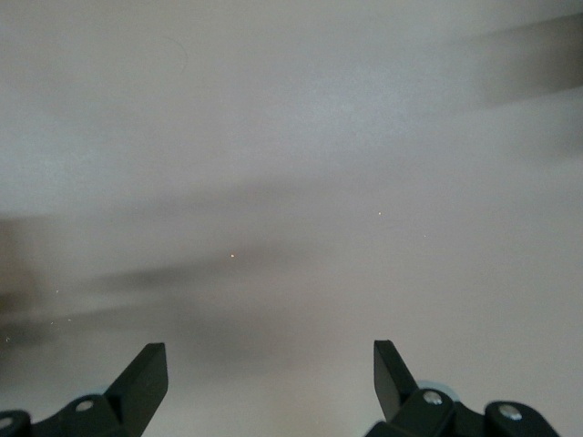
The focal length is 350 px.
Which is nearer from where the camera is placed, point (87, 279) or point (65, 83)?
point (65, 83)

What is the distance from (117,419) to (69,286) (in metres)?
0.61

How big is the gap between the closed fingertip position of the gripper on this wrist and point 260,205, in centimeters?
40.6

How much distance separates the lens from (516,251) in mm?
562

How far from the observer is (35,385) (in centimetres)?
63.6

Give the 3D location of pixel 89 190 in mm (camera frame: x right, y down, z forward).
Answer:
(-327, -47, 561)

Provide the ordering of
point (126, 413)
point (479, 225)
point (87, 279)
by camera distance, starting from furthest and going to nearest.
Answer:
point (87, 279) → point (479, 225) → point (126, 413)

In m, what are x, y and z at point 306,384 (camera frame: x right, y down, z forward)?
(0.023, 0.292, 0.622)

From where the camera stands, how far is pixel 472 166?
53.6 centimetres

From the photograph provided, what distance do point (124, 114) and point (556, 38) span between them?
640 millimetres

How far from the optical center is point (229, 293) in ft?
1.94

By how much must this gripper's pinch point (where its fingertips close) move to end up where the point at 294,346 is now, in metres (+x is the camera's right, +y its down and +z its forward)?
(0.012, 0.159, 0.443)

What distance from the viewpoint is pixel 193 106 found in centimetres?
53.0

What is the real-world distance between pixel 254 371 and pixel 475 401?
39.6 centimetres

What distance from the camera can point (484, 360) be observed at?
603 millimetres

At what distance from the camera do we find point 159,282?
1.936 ft

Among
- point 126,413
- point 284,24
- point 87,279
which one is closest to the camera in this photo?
point 126,413

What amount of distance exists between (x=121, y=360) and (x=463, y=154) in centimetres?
67.0

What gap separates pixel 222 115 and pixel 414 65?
0.29m

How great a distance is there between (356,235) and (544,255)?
0.30 metres

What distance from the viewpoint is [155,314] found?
1.975ft

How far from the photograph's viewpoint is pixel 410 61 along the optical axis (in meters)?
0.51

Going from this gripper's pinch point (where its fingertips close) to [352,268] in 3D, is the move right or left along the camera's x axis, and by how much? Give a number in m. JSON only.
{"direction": "right", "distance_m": 0.106}

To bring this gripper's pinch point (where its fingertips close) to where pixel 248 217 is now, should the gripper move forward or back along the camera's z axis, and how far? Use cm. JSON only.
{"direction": "forward", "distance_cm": 39.9}

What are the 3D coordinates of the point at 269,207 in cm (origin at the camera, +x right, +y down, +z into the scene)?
(-3.9, -2.0, 55.9)

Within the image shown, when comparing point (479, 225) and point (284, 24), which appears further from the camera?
point (479, 225)

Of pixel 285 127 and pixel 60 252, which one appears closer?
pixel 285 127
